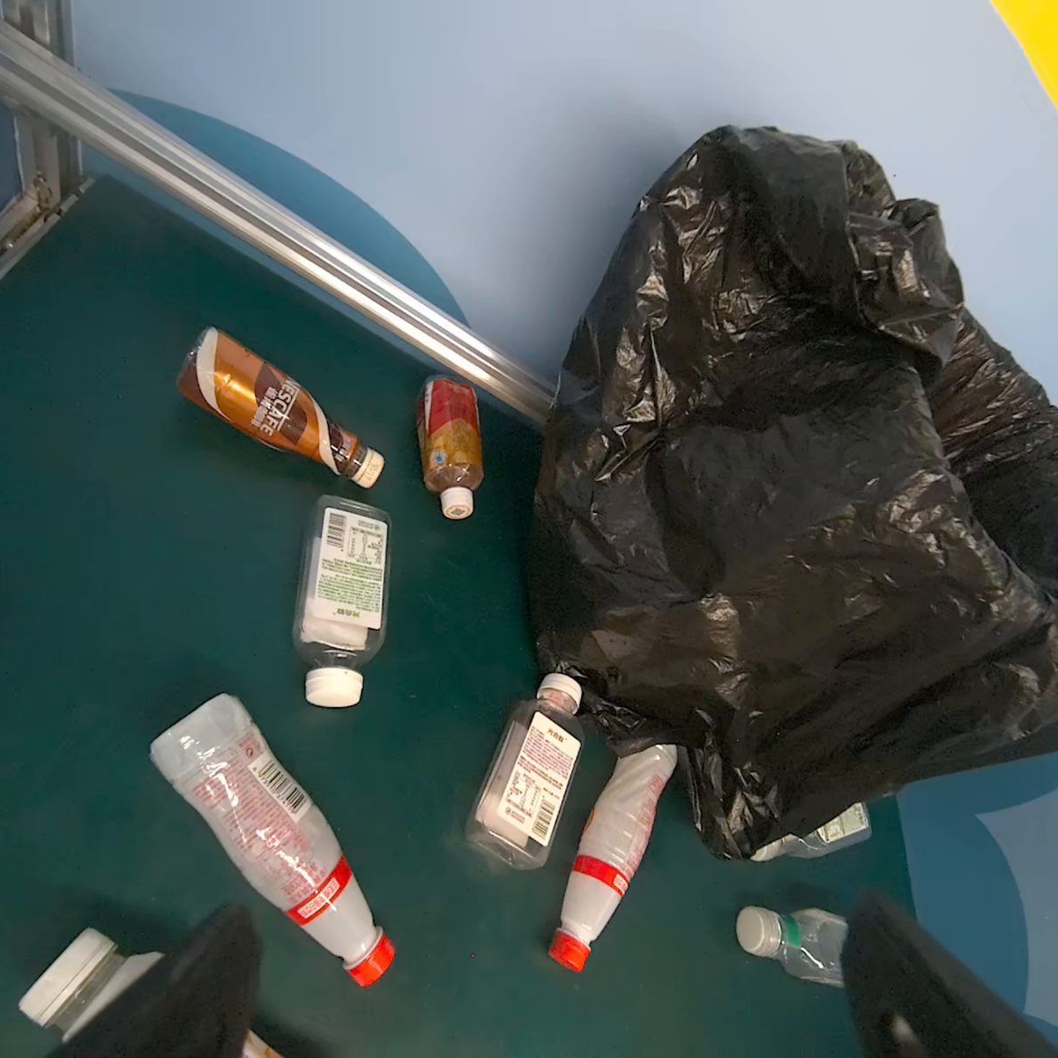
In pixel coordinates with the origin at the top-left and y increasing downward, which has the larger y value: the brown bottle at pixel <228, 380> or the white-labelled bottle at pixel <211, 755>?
The white-labelled bottle.
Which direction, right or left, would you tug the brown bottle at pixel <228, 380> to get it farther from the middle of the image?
Left.
